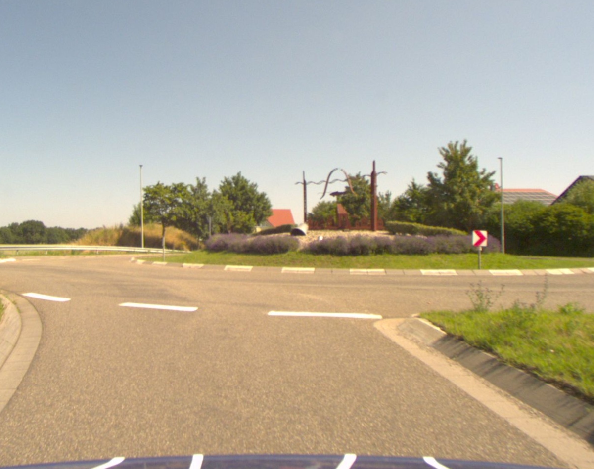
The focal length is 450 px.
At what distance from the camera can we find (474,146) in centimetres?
4542

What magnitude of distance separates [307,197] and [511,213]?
87.5 ft

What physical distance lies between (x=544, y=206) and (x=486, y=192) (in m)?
4.70

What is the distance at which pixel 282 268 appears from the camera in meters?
17.1

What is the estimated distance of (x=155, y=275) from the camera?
563 inches

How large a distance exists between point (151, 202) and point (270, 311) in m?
38.9

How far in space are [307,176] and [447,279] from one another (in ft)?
44.6

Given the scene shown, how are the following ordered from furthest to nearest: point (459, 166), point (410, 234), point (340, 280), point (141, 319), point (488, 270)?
point (459, 166) > point (410, 234) > point (488, 270) > point (340, 280) > point (141, 319)

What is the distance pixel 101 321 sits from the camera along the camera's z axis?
719cm

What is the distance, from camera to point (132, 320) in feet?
24.1

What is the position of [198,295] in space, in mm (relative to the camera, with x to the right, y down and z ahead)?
(-2315, 1402, 10057)

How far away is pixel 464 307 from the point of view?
9.31 m

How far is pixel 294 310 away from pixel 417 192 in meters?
44.8

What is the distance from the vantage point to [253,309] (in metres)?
8.51

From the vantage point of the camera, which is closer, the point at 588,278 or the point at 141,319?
the point at 141,319

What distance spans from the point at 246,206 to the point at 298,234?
35.1 meters

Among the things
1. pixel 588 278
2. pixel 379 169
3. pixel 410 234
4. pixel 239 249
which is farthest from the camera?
pixel 379 169

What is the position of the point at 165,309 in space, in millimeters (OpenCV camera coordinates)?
(-2581, 1456, 8364)

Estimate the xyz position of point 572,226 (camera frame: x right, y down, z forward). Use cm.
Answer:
(2157, -73, 4268)

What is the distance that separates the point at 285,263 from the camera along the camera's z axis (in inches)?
691

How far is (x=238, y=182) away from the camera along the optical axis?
59825mm

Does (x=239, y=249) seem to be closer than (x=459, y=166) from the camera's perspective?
Yes

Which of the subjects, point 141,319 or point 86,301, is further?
point 86,301
